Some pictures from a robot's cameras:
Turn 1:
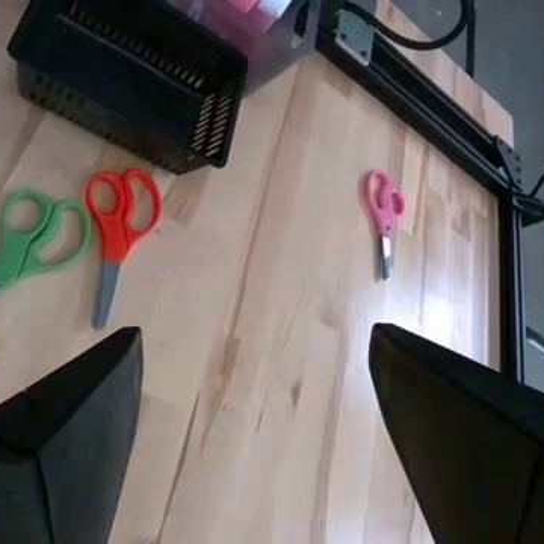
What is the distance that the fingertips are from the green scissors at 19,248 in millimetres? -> 239 millimeters
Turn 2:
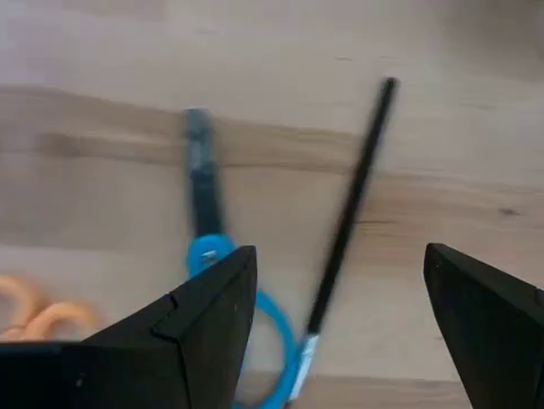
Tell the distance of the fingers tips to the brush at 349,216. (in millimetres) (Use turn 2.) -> 43 millimeters
